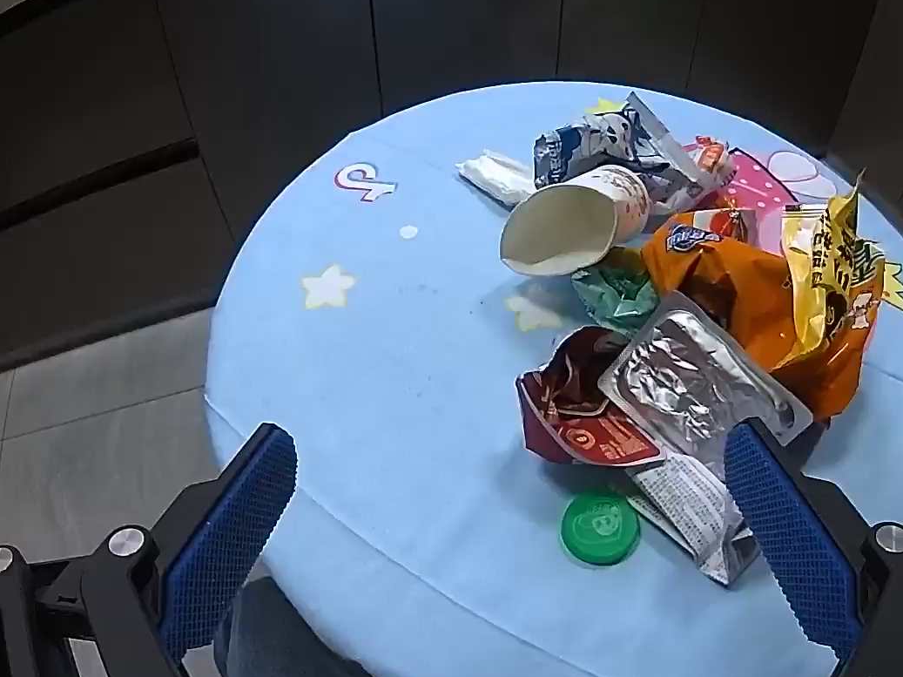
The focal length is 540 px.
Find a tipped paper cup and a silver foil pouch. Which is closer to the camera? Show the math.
Tipped paper cup: at (573, 230), depth ≈ 29.2 cm
Silver foil pouch: at (695, 378), depth ≈ 25.4 cm
Comparison: 25.4 < 29.2
Closer: silver foil pouch
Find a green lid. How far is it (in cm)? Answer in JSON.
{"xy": [599, 531], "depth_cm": 23.1}
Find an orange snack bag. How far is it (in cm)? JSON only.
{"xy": [756, 308], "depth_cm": 23.8}
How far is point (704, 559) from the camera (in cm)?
22.1
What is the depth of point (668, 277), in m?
0.268
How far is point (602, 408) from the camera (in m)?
0.274
